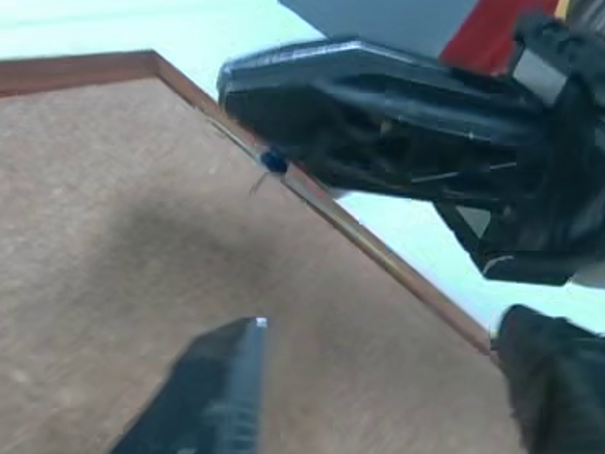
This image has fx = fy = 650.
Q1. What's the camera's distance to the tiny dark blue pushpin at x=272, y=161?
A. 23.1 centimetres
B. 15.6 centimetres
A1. B.

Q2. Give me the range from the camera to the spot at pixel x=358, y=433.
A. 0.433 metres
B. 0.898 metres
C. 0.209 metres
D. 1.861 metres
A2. C.

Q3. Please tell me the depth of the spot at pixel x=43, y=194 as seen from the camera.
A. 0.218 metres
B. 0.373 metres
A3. A.

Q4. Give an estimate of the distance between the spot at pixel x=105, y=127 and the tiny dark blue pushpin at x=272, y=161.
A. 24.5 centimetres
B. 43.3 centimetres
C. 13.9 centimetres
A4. C.

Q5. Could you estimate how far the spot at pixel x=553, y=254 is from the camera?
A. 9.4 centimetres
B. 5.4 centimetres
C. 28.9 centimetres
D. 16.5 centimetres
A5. D.

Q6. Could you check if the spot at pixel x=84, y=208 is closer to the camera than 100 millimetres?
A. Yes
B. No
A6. B.

